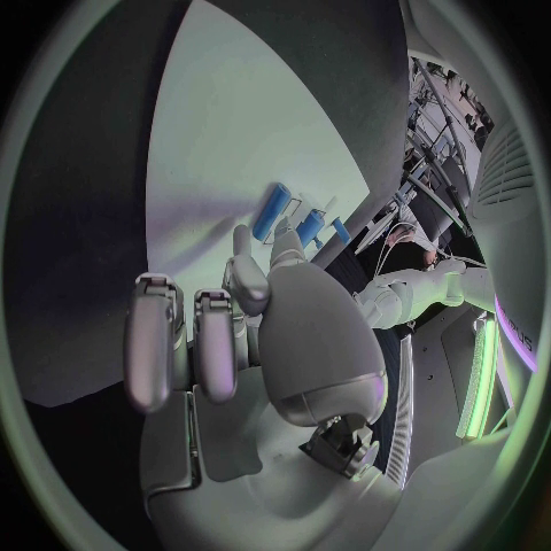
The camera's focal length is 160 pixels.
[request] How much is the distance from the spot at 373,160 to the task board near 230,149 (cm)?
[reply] 24.3 centimetres or so.
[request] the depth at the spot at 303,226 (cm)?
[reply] Approximately 17.1 centimetres.
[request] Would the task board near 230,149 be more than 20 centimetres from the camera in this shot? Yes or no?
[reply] no
